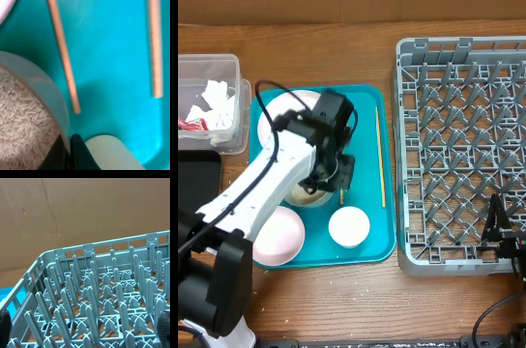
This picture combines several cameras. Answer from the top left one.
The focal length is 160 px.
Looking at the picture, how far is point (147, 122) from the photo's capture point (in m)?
0.194

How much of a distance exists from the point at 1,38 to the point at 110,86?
0.113 meters

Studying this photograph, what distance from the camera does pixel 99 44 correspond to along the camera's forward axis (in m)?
0.149

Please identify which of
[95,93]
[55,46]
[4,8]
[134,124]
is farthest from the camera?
[134,124]

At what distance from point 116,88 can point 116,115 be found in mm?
33

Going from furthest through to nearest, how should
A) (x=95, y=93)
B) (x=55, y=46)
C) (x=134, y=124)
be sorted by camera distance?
(x=134, y=124) → (x=95, y=93) → (x=55, y=46)

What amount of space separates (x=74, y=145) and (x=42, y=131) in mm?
53

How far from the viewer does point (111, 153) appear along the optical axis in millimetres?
156

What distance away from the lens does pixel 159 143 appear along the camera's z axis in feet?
0.693

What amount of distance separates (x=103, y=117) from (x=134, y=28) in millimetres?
96

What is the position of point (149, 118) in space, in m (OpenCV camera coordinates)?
(0.075, 0.039, 0.192)

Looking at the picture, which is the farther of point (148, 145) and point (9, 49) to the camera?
point (148, 145)

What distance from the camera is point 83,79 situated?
0.157 metres

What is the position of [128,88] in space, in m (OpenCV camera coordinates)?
(0.045, 0.004, 0.172)

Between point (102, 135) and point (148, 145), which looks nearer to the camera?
point (102, 135)

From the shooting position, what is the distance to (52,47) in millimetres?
141

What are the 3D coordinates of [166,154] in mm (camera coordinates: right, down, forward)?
(104, 90, 212)

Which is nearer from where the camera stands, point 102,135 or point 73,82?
point 73,82

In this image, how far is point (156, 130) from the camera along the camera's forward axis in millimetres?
202

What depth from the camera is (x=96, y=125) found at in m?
0.181

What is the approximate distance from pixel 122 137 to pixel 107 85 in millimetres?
73

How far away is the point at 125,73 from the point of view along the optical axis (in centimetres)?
16.4
